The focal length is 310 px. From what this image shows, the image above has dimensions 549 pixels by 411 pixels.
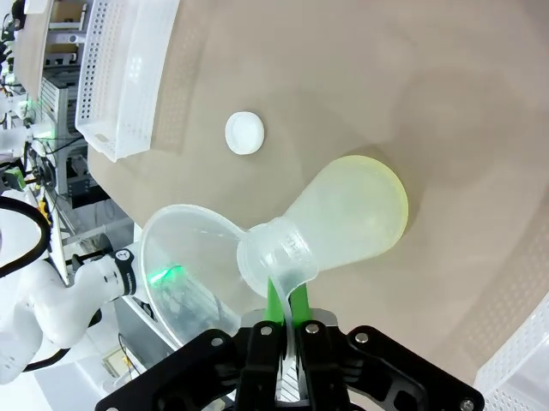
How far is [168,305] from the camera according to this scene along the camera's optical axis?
7.46 inches

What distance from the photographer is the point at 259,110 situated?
362 millimetres

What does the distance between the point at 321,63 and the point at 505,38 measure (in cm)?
19.2

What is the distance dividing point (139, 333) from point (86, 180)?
103.7cm

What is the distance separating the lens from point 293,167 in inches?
13.93

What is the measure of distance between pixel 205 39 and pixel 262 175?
0.21m

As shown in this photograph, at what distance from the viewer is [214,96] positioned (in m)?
0.40

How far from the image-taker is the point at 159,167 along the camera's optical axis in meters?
0.51

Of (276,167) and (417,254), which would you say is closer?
(417,254)

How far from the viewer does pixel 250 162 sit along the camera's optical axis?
15.28 inches

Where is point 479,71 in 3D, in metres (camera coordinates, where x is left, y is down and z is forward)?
(-0.182, -0.124, 0.216)

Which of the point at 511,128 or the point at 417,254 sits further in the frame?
the point at 417,254

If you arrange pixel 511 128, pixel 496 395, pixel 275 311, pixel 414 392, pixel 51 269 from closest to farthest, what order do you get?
pixel 414 392 → pixel 275 311 → pixel 511 128 → pixel 496 395 → pixel 51 269

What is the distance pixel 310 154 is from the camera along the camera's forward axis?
337mm

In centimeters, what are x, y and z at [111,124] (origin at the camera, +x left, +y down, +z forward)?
(34.2, -17.9, 56.7)

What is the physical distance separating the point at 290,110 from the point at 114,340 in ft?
8.61

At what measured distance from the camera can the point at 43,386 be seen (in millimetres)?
867
